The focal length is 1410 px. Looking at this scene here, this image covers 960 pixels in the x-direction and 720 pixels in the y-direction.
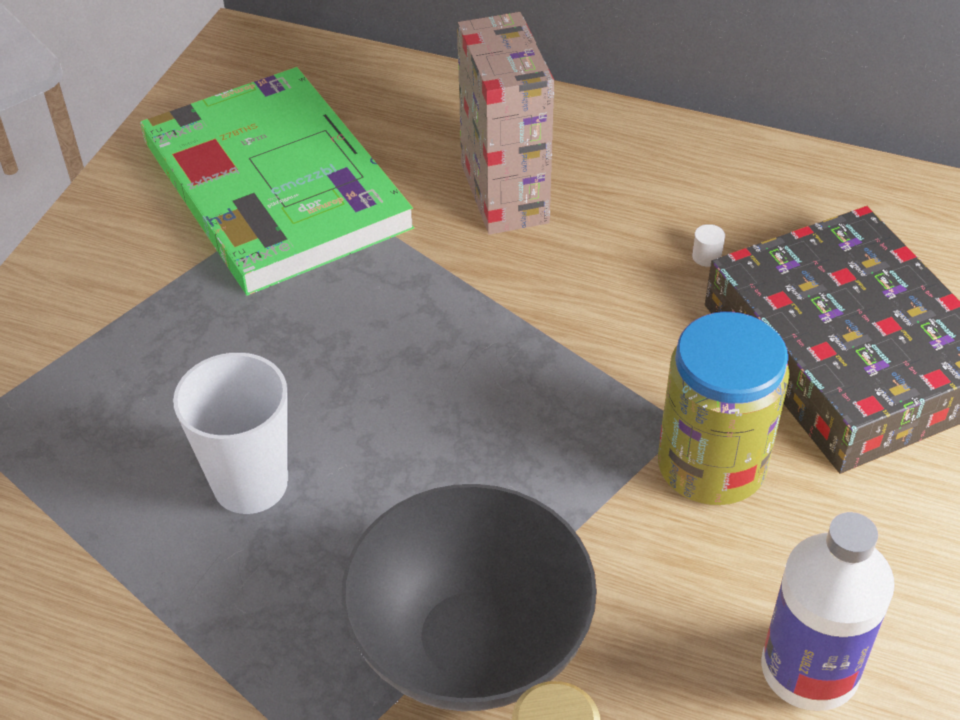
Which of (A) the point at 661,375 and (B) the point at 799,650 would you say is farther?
(A) the point at 661,375

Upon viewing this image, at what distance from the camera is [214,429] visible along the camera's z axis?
110.4 cm

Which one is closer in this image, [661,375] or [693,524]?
[693,524]

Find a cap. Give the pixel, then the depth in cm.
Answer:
[708, 244], 126.1 cm

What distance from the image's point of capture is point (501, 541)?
1052 mm

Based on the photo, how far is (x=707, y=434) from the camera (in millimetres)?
1037

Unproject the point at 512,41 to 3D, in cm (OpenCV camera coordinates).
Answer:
(2.8, -27.9, 123.5)

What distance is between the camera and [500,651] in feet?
3.334

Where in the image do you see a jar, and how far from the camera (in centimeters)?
(722, 407), 101.4 centimeters

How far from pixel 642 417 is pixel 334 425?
0.254 m

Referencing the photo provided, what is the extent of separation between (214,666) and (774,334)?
1.552 feet

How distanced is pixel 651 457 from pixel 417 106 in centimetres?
49.7

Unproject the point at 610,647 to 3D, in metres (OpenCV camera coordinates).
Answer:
(0.094, 0.208, 1.022)

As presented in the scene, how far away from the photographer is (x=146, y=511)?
1108mm

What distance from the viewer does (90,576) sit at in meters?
1.069

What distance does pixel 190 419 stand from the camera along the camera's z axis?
3.500 ft

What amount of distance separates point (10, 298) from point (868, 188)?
804 millimetres

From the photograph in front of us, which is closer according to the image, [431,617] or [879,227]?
[431,617]

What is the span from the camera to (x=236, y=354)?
3.506 feet
